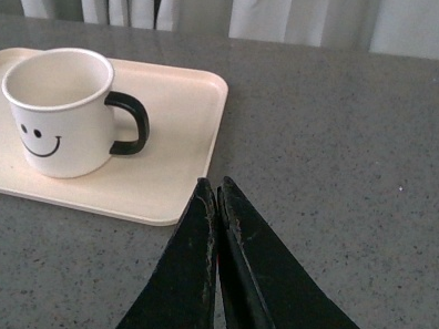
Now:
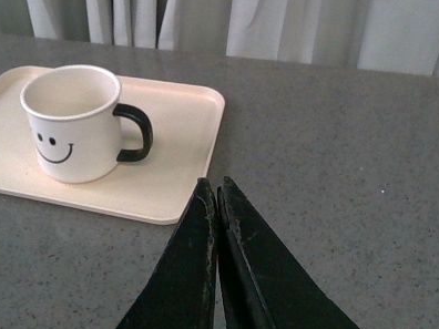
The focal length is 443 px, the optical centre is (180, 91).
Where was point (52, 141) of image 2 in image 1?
[38, 133]
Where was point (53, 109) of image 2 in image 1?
[38, 98]
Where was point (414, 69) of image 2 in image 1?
[430, 53]
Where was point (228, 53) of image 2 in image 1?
[232, 35]
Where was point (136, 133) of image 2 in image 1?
[131, 123]
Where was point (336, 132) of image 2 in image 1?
[348, 122]
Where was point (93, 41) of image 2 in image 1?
[87, 21]
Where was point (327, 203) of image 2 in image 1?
[340, 201]
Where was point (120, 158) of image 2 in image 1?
[113, 151]
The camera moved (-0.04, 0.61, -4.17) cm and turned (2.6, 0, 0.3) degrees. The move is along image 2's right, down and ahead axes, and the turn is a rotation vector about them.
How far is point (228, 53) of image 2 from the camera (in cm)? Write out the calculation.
In image 1: (232, 35)
Lens distortion: small
With the camera's turn undone = (232, 35) rotated by (-2.6, 0, -0.3) degrees = (232, 55)
Disparity in x = 232 - 228 = 4 px, too small to triangulate
Depth: about 69.0 cm
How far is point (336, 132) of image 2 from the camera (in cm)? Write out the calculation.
In image 1: (348, 122)
Lens distortion: small
With the camera's turn undone = (348, 122) rotated by (-2.6, 0, -0.3) degrees = (349, 141)
Disparity in x = 349 - 336 = 13 px
Pixels from centre = 349 - 180 = 169 px
Depth = (focal length * move right - pixels from centre * move ahead) / disparity = (443 * (-0.04) - 169 * (-4.17)) / 13 = (-17.72 - (-704.73)) / 13 = 687.01 / 13 = 52.8 cm
